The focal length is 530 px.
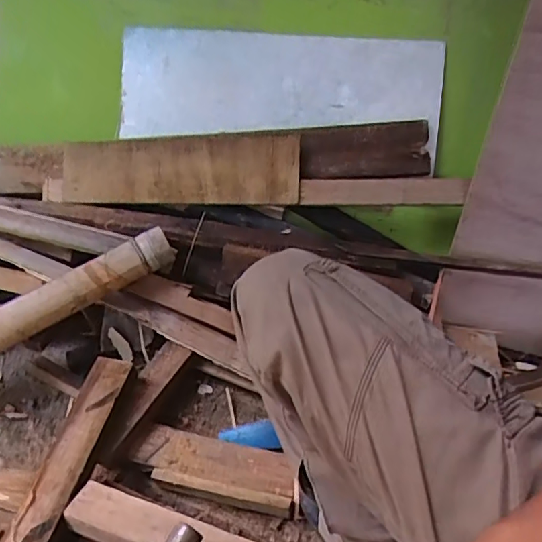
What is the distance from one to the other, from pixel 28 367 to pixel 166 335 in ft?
0.84

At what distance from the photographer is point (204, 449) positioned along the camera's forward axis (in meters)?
0.79

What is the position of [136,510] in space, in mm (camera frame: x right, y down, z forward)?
(-172, 306, 672)

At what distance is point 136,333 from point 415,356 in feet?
1.94

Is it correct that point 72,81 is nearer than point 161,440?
No

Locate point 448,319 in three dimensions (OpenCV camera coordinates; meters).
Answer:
(0.321, 0.088, 0.949)

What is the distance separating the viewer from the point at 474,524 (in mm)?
387

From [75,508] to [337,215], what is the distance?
61.5 centimetres

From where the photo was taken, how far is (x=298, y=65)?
0.96m

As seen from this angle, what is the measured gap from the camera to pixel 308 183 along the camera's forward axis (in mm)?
924

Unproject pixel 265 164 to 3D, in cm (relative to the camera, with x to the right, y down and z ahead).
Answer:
(-1.0, -18.4, 91.2)

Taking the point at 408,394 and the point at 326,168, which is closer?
the point at 408,394

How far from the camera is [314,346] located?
452 mm

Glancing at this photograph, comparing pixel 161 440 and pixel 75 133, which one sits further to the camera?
pixel 75 133

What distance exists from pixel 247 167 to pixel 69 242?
33.7 cm

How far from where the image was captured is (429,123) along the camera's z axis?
0.96m

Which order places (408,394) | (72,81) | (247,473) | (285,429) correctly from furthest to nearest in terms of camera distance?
1. (72,81)
2. (247,473)
3. (285,429)
4. (408,394)

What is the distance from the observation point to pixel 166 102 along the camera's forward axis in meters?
0.98

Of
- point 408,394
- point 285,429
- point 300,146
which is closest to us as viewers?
point 408,394

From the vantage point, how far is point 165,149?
3.074 ft

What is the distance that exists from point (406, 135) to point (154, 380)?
60.8 cm

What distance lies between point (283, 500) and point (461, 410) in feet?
1.37

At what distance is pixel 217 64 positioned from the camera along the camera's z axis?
989 millimetres
